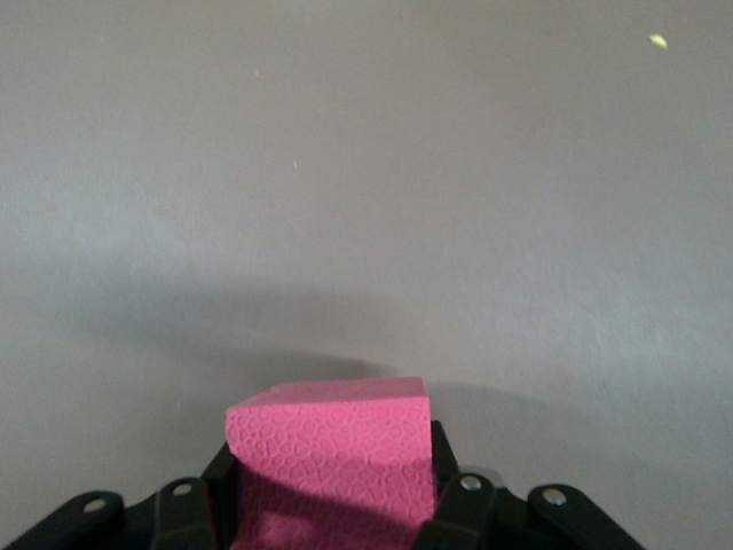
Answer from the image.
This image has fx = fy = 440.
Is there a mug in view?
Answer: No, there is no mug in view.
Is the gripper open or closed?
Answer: Closed on an object
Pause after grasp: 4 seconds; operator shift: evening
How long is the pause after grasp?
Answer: 4 seconds
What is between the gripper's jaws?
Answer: A pink textured block is between the black gripper jaws.
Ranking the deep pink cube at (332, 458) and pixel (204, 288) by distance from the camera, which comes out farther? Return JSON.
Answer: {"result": "pixel (204, 288)"}
